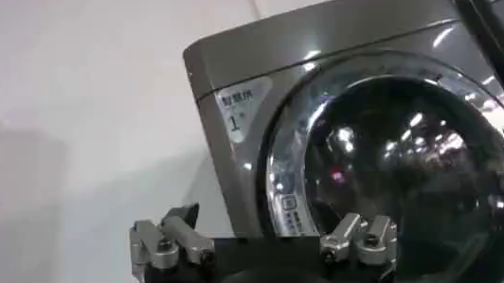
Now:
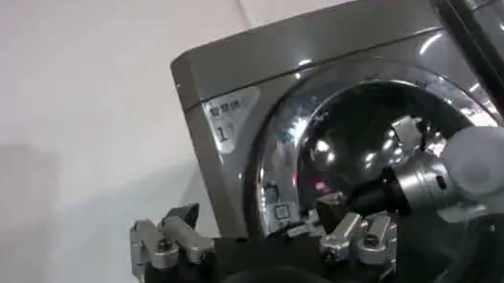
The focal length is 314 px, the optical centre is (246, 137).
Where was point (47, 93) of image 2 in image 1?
[57, 79]
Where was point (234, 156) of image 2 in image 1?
[246, 145]
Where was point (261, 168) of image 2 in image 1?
[271, 160]
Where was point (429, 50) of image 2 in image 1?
[444, 43]
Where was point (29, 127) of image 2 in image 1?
[40, 113]
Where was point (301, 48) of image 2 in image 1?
[314, 39]
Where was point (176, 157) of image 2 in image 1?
[186, 145]
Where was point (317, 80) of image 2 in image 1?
[331, 72]
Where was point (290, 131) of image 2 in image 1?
[302, 122]
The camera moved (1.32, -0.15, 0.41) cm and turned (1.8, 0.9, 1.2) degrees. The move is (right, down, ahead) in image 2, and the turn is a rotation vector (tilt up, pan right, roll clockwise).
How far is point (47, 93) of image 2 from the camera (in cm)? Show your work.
Same point in image 1: (57, 79)
Lens distortion: small
Corrected for the turn = (57, 79) rotated by (-1.8, -0.9, -1.2) degrees = (50, 93)
Disparity in x = 50 − 47 = 3 px, too small to triangulate
Depth ≈ 149.1 cm
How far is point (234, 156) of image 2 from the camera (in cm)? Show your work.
Same point in image 1: (246, 145)
Lens distortion: small
Corrected for the turn = (246, 145) rotated by (-1.8, -0.9, -1.2) degrees = (241, 155)
Disparity in x = 241 − 234 = 7 px, too small to triangulate
Depth ≈ 64.0 cm
